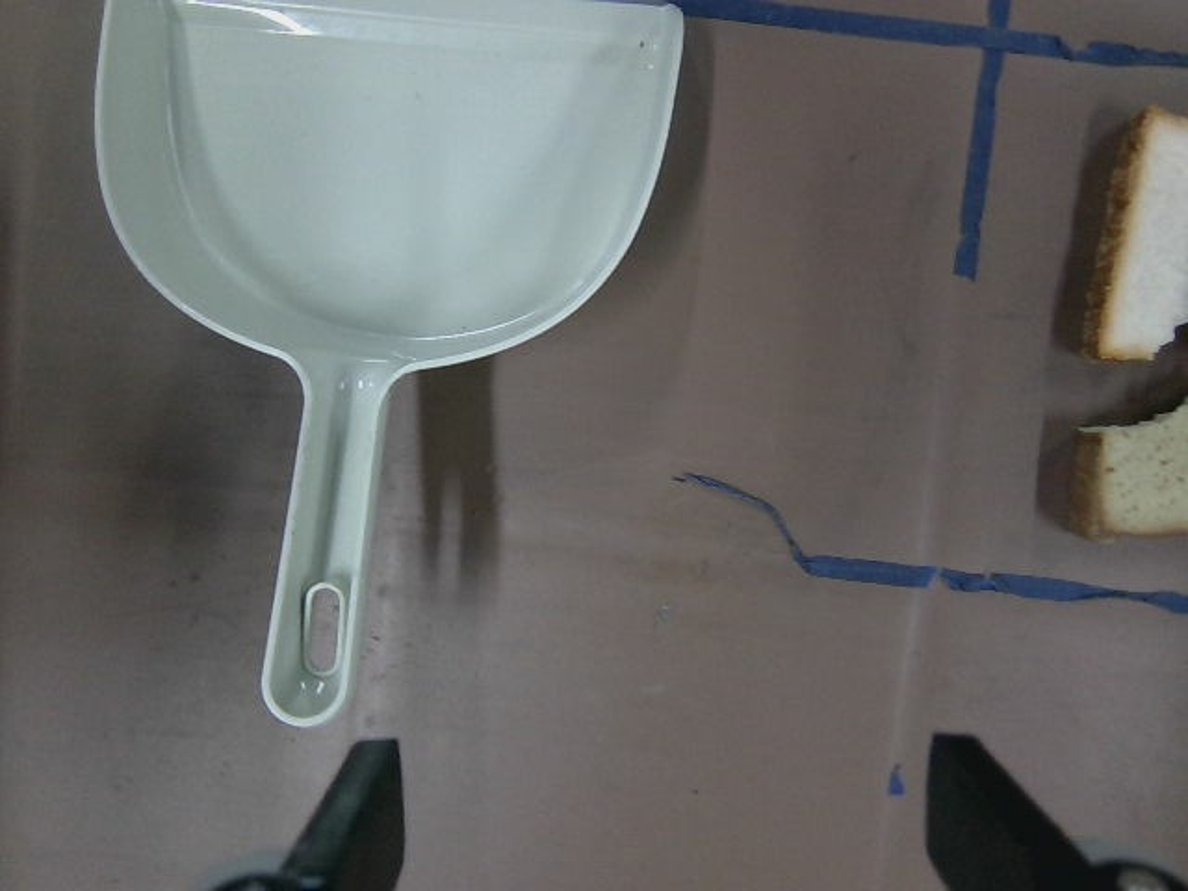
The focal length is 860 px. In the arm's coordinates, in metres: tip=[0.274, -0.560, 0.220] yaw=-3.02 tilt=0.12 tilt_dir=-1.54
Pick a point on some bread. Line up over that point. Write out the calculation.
Bread: pixel (1140, 273)
Where the gripper would land: (621, 576)
Offset right in the picture ≈ 0.223 m
Offset up in the picture ≈ 0.127 m
Picture right, in the arm's axes = (cos(yaw), sin(yaw)) = (cos(-3.02), sin(-3.02)) = (-0.993, -0.121)
Picture up, in the arm's axes = (-sin(yaw), cos(yaw)) = (0.121, -0.993)
Move = offset right · picture right + offset up · picture up = 0.223 · (-0.993, -0.121) + 0.127 · (0.121, -0.993) = (-0.206, -0.153) m
Goal = tip + move = (0.274, -0.560) + (-0.206, -0.153) = (0.068, -0.713) m
Length of the move = √((-0.206)² + (-0.153)²) = 0.257 m
Already lined up (within 0.02 m)? 0.257 ≥ 0.02, so no
